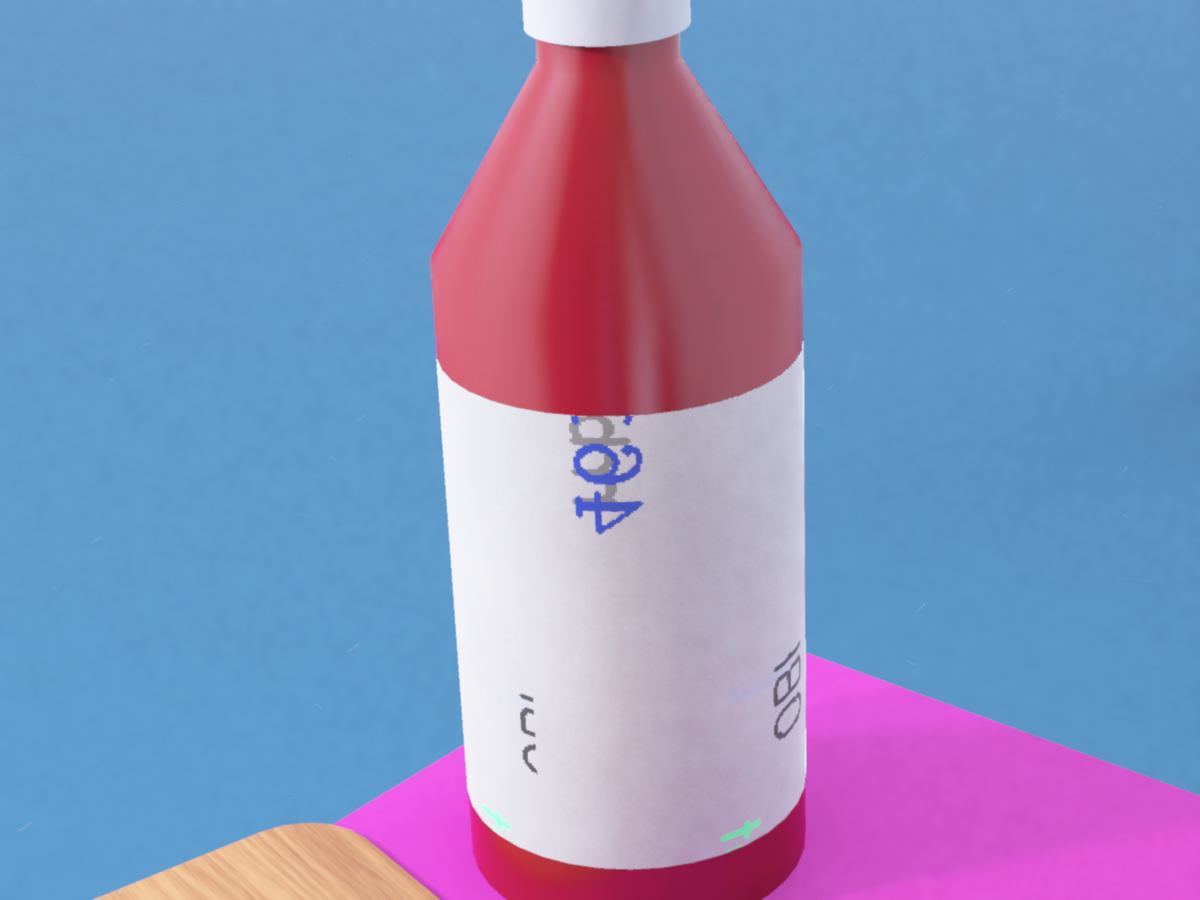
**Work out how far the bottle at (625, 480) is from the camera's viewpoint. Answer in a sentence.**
The distance from the camera to the bottle at (625, 480) is 1.5 ft.

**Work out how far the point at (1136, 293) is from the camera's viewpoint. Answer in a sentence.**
The distance from the camera to the point at (1136, 293) is 8.9 ft.

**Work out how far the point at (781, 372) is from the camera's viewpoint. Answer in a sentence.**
The distance from the camera to the point at (781, 372) is 1.5 ft.

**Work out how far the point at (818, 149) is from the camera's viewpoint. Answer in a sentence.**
The distance from the camera to the point at (818, 149) is 10.6 ft.

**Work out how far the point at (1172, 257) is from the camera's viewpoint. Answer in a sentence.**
The distance from the camera to the point at (1172, 257) is 9.2 ft.

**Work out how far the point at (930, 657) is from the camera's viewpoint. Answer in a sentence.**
The distance from the camera to the point at (930, 657) is 6.5 ft.

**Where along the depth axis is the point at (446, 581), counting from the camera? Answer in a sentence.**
Seen from the camera, the point at (446, 581) lies at a depth of 7.0 ft.

